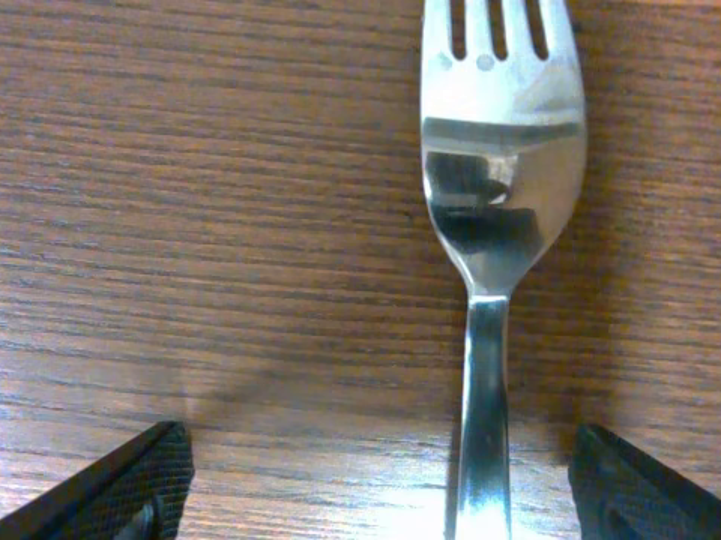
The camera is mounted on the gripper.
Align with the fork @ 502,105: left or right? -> right
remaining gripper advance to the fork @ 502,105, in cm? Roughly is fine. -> 1
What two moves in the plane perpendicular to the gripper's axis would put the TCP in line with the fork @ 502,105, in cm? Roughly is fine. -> right: 2, up: 6
